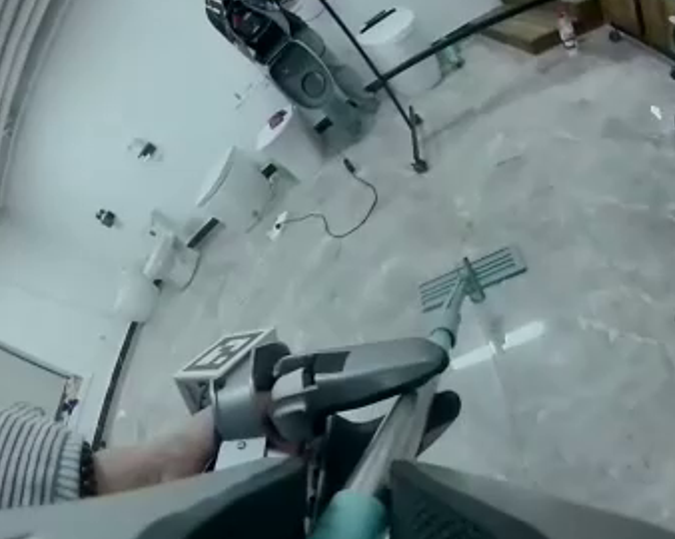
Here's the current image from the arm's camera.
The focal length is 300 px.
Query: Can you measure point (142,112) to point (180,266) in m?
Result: 1.55
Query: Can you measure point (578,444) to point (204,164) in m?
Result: 3.31
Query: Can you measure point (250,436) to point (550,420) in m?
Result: 0.72
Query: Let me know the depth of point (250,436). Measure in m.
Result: 0.15
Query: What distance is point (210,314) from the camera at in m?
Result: 2.18
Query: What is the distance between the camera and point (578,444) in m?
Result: 0.49
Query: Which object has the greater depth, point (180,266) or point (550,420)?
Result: point (180,266)
